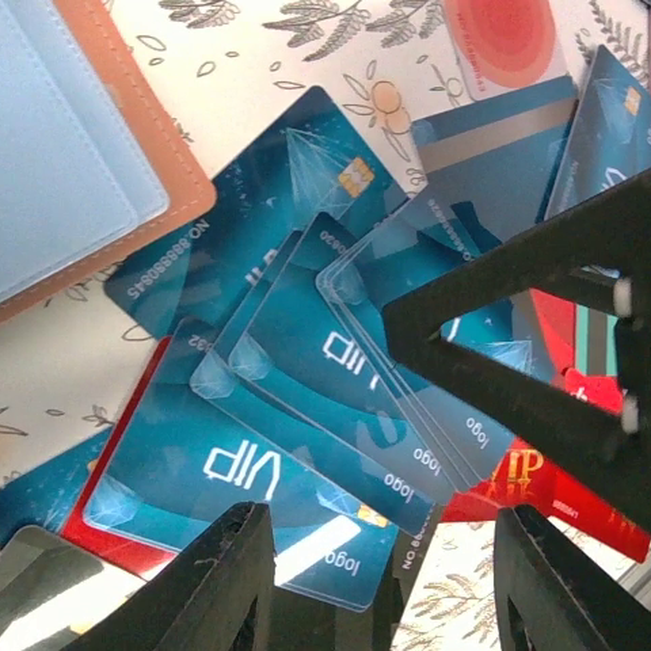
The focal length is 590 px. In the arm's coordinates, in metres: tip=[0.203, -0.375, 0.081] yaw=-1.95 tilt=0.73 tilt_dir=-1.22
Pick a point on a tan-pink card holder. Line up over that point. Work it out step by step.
Tan-pink card holder: at (124, 244)
Where the gripper would land: (236, 462)
Error right in the picture ≈ -0.029 m
Error up in the picture ≈ 0.055 m
Picture right, in the arm's axes = (cos(yaw), sin(yaw)) = (cos(-1.95), sin(-1.95)) = (-0.370, -0.929)
Picture up, in the arm's axes = (-sin(yaw), cos(yaw)) = (0.929, -0.370)
Move = error right × picture right + error up × picture up = -0.029 × (-0.370, -0.929) + 0.055 × (0.929, -0.370) = (0.062, 0.007) m
New position = tip + move = (0.203, -0.375) + (0.062, 0.007) = (0.265, -0.368) m
Length of the move = √(0.062² + 0.007²) = 0.062 m
Lined up to begin with (within 0.02 m)? 0.062 ≥ 0.02, so no
